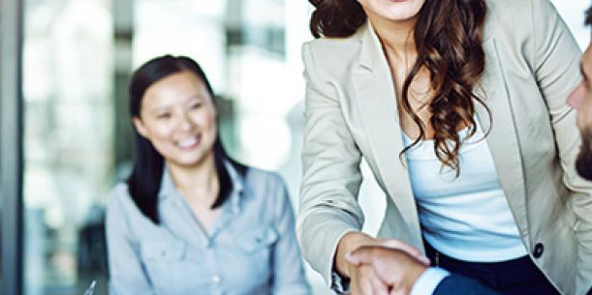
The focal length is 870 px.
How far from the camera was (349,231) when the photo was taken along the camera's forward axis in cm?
165

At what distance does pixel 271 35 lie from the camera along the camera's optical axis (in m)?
6.76

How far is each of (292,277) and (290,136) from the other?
4011mm

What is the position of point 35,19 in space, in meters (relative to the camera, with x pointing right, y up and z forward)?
(-1.95, 0.96, 6.52)

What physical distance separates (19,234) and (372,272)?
2.98m

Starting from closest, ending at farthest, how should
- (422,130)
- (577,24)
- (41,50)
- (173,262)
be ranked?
(422,130)
(173,262)
(577,24)
(41,50)

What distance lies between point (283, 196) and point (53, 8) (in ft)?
15.1

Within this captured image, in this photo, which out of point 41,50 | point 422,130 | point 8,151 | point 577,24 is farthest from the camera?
point 41,50

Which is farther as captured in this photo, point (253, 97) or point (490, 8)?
point (253, 97)

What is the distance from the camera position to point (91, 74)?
22.9 feet

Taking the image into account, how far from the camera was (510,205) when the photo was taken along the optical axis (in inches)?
72.9

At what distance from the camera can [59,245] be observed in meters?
6.78

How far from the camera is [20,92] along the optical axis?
3.98 meters

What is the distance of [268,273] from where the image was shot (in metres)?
2.60

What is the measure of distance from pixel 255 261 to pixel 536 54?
111 centimetres

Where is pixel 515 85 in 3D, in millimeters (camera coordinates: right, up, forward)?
(462, 130, 1817)

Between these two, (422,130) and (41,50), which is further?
(41,50)

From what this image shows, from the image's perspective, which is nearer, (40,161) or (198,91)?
(198,91)

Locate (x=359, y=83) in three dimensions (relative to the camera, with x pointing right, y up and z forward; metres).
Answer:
(0.14, 0.14, 1.91)

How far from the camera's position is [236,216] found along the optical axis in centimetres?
261

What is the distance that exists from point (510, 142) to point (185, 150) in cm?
110

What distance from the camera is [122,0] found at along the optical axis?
716 cm

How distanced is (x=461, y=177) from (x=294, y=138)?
4.65 metres
